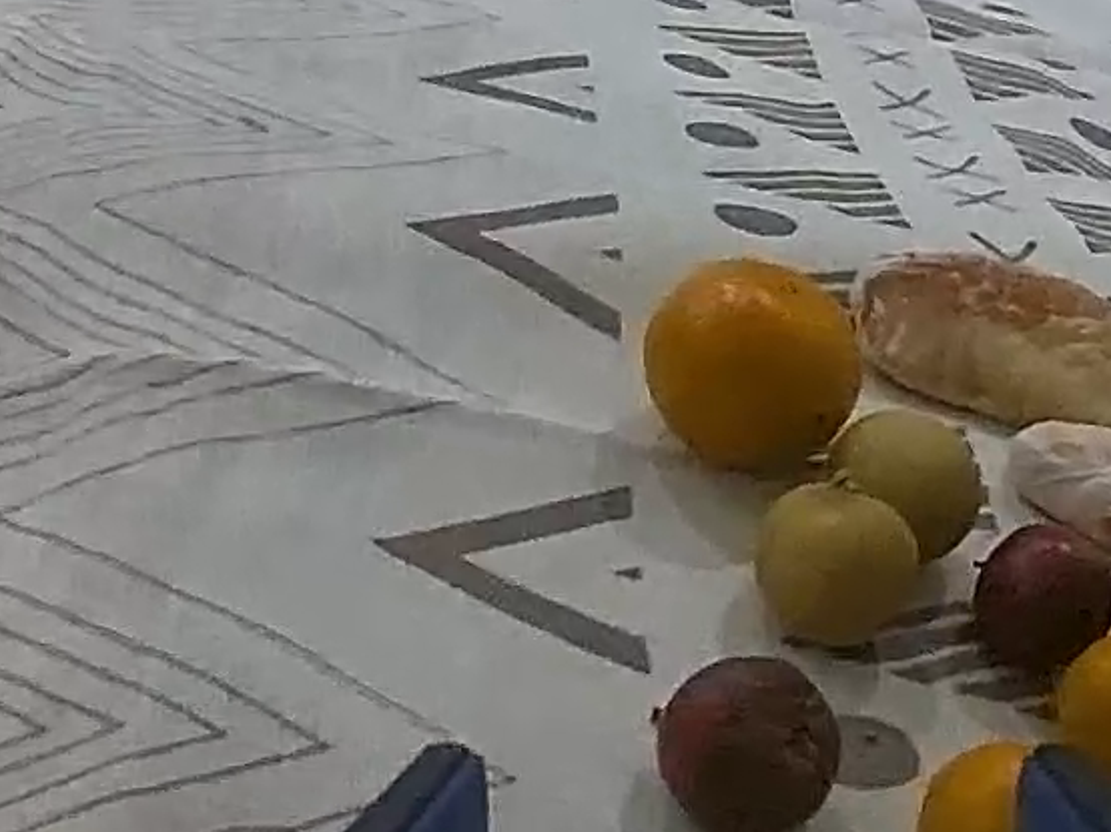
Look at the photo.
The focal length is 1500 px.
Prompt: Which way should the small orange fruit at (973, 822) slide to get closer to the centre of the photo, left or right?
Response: left

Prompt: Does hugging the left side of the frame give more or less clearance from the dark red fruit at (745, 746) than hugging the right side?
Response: more

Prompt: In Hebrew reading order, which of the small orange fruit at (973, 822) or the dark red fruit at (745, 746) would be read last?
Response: the dark red fruit

